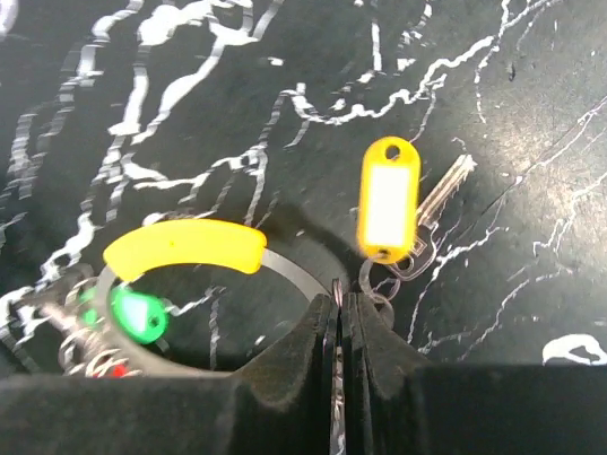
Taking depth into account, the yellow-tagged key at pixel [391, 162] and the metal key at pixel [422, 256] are 39 mm apart.
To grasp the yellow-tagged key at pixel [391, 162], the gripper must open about 22 mm.
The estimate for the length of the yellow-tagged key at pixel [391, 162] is 49 mm.
